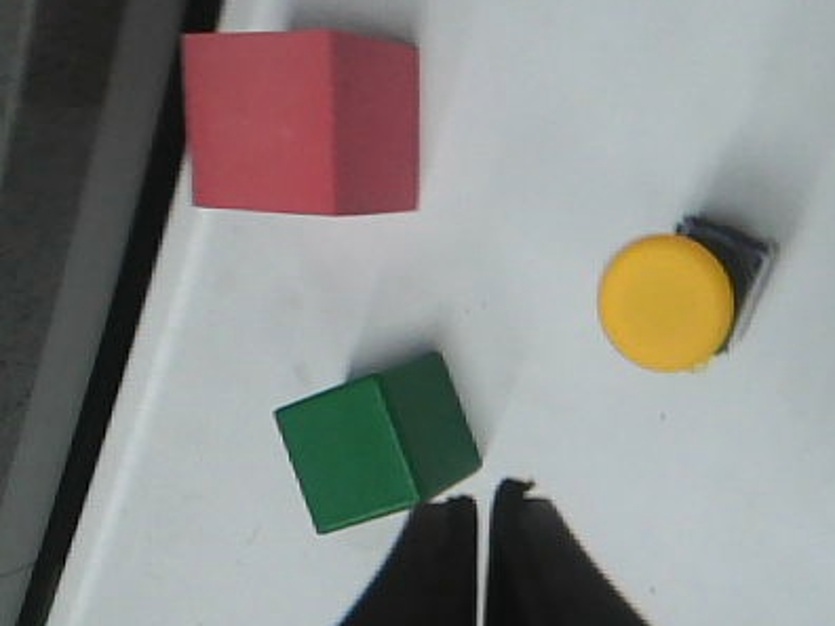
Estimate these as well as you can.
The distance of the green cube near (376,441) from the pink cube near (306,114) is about 11.3 centimetres.
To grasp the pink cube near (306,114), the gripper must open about 5.8 centimetres.
